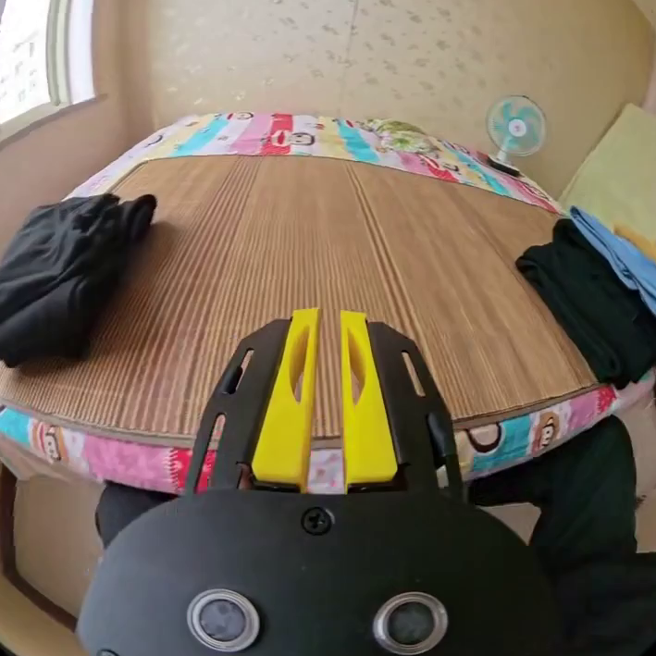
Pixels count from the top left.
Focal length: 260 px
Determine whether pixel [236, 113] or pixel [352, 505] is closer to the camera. That would be pixel [352, 505].
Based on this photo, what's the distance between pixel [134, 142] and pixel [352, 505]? I'd say 2003 millimetres.
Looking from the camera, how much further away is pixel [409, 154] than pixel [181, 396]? Roughly 655 millimetres farther from the camera.
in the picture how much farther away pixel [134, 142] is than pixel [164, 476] Estimated 905 millimetres.
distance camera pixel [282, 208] Maybe 490 millimetres.
